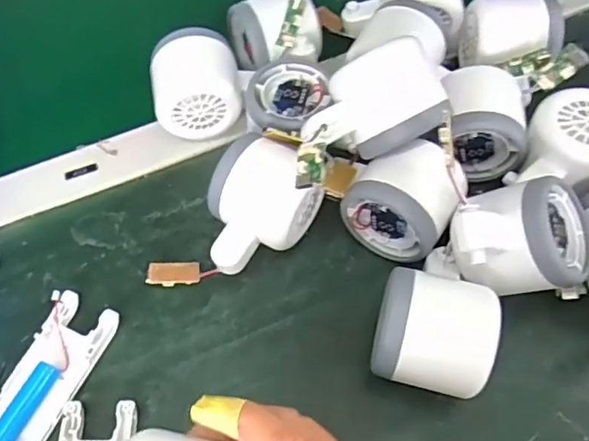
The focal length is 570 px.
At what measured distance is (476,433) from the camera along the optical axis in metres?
0.306

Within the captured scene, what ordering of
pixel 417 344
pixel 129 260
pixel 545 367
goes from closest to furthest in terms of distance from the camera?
1. pixel 417 344
2. pixel 545 367
3. pixel 129 260

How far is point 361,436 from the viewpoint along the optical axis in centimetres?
30.6

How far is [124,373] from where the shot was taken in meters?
0.323

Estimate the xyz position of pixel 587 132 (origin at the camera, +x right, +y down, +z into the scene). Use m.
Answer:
(0.169, -0.051, 0.345)

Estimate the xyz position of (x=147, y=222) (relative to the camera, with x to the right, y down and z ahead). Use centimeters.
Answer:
(-9.8, 0.1, 37.5)

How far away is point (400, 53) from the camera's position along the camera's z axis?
331 mm

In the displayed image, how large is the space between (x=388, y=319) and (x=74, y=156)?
25.1 centimetres

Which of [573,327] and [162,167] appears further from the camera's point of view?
[162,167]

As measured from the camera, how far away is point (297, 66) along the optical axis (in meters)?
0.376

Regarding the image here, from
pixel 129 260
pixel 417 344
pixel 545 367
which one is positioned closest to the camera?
pixel 417 344

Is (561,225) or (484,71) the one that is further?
(484,71)

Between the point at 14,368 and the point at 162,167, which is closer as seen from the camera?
the point at 14,368

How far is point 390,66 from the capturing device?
1.090 feet

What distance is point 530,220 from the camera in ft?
0.968

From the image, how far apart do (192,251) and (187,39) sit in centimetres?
13.9

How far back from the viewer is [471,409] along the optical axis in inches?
12.23

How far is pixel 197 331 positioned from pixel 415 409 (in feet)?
0.429

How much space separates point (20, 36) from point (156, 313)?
0.421 m

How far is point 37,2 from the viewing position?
0.602 metres

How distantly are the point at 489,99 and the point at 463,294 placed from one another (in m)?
0.123

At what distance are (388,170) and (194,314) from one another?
0.468ft

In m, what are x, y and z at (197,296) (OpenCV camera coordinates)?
(-0.060, 0.047, 0.348)
